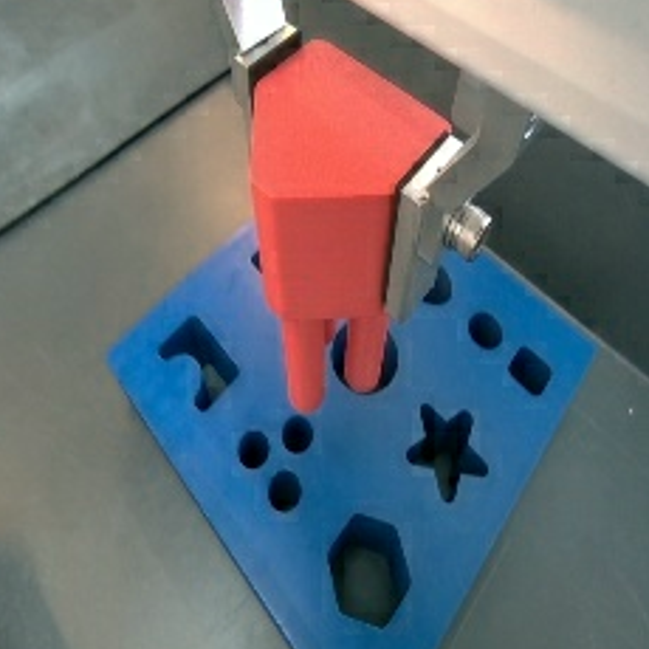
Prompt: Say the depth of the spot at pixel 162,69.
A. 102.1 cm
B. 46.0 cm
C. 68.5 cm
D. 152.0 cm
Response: B.

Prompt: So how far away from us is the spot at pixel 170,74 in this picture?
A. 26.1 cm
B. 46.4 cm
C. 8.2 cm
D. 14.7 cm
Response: B.

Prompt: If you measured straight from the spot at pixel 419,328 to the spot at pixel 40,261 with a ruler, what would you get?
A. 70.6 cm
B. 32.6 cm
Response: B.

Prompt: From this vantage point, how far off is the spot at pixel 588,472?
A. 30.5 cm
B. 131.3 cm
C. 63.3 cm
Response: A.

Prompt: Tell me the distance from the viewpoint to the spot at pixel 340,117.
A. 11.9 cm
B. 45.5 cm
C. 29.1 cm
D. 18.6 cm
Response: A.

